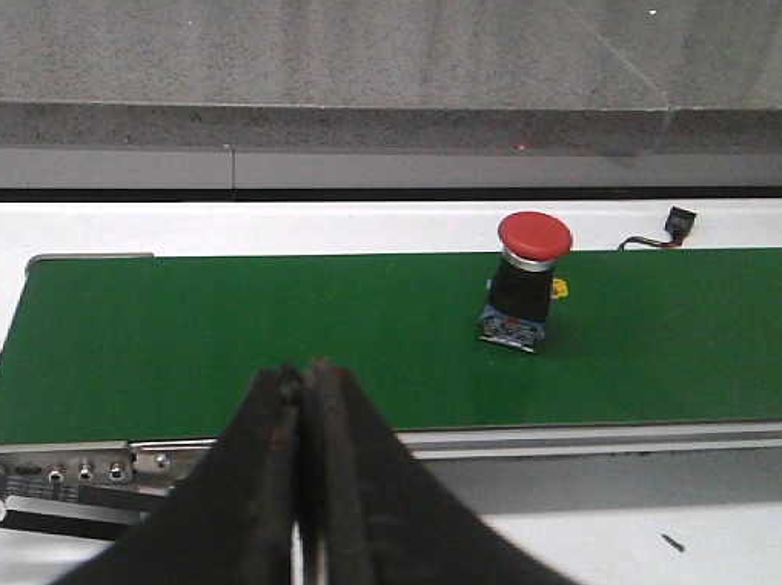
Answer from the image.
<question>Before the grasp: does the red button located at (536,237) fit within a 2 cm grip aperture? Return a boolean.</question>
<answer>false</answer>
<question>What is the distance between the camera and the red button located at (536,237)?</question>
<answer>about 0.421 m</answer>
